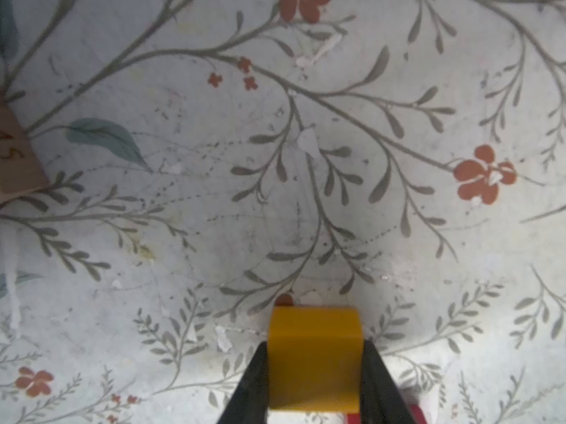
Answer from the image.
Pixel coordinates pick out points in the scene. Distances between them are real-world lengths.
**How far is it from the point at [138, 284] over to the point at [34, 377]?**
From the point at [138, 284] to the point at [34, 377] it is 5.9 cm.

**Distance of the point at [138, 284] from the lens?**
The camera is separated from the point at [138, 284] by 10.6 cm.

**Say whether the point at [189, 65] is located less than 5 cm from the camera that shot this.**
no

